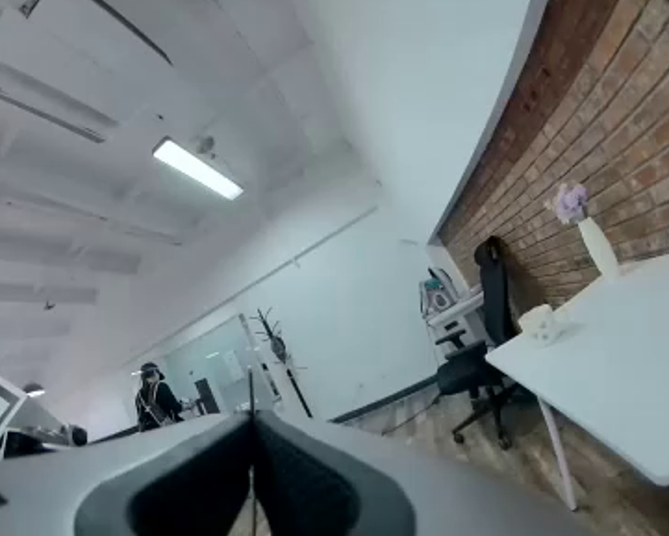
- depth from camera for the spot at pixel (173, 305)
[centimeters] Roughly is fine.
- 403 cm.
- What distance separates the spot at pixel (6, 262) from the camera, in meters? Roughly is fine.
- Around 2.04 m.
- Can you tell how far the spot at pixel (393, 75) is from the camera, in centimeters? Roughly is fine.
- About 142 cm.
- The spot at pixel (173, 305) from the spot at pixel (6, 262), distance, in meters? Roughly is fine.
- Roughly 2.64 m.
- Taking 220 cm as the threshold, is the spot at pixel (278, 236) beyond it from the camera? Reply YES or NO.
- YES.
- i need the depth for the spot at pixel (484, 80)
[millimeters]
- The spot at pixel (484, 80) sits about 877 mm away.
